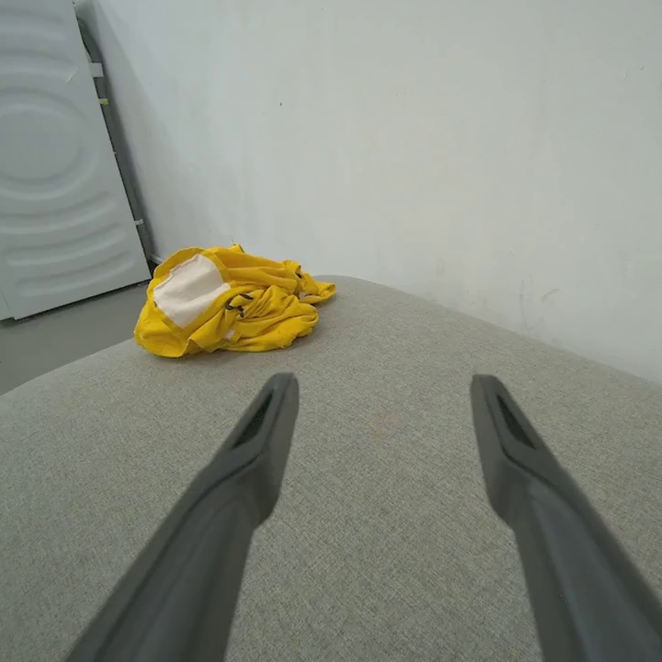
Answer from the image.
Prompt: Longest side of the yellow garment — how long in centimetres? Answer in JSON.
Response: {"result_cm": 20.8}

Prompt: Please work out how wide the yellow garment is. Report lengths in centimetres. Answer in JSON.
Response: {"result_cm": 9.9}

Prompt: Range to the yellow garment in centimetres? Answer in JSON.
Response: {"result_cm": 41.7}

